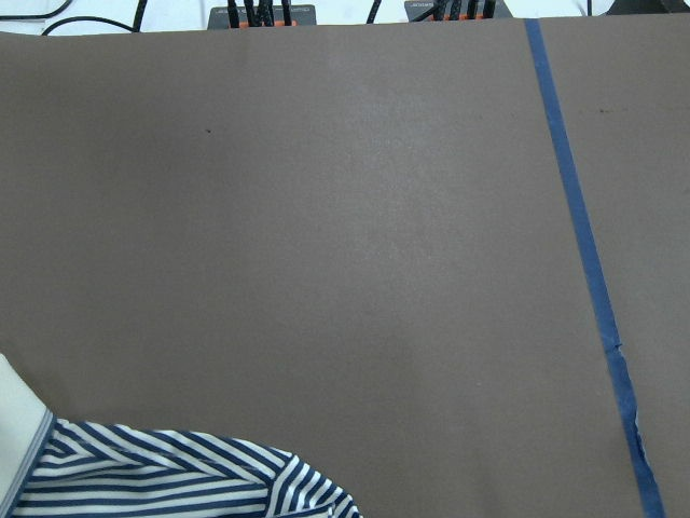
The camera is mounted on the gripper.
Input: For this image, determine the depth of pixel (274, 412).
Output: Roughly 24.8 centimetres from the viewpoint.
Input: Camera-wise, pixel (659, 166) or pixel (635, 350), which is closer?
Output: Pixel (635, 350), I think.
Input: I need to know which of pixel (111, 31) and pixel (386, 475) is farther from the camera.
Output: Pixel (111, 31) sits farther back.
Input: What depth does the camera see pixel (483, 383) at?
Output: Roughly 25.7 centimetres.
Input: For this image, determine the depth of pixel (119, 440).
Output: 23.1 centimetres from the camera.
